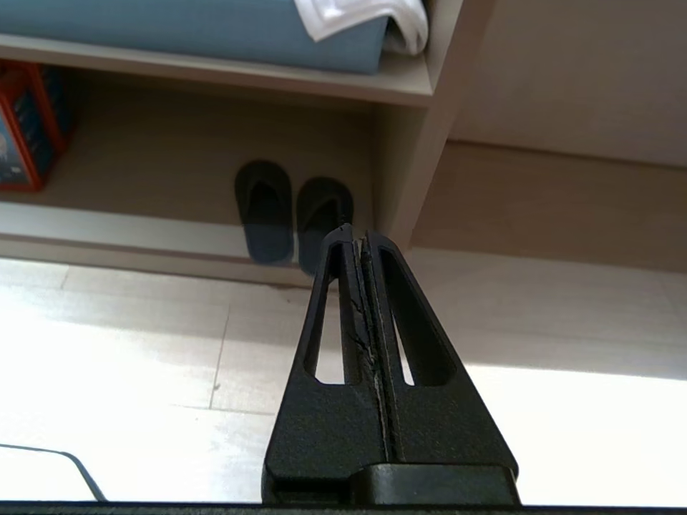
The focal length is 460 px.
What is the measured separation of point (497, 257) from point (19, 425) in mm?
916

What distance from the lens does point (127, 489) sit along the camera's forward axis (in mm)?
627

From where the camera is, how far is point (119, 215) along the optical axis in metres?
0.834

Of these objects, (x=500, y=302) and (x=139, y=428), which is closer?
(x=139, y=428)

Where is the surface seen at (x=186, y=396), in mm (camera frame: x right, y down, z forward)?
(-253, 223, 724)

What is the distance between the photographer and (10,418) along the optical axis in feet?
2.168

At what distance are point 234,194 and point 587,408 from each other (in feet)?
2.481

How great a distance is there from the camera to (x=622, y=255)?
1.064 metres

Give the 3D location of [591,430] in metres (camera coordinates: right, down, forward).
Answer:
(0.418, 0.294, 0.794)

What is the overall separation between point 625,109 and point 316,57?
973 mm

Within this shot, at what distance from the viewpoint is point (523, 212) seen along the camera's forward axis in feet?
3.611

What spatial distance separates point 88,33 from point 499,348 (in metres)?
0.810

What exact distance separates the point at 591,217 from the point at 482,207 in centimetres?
27.2

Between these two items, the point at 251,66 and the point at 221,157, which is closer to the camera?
the point at 251,66

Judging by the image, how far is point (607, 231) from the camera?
1.106 meters

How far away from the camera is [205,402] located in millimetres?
724

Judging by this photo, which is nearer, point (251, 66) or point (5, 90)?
point (251, 66)

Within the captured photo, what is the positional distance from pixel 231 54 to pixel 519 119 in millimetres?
883

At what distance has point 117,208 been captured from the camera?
845mm

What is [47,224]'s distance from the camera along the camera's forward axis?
0.801m

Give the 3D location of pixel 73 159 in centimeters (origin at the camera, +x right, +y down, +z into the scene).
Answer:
(-54.8, -19.8, 90.2)

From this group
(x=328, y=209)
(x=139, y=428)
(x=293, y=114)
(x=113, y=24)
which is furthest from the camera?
(x=293, y=114)

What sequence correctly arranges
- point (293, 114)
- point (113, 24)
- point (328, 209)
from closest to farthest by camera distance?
point (113, 24)
point (328, 209)
point (293, 114)
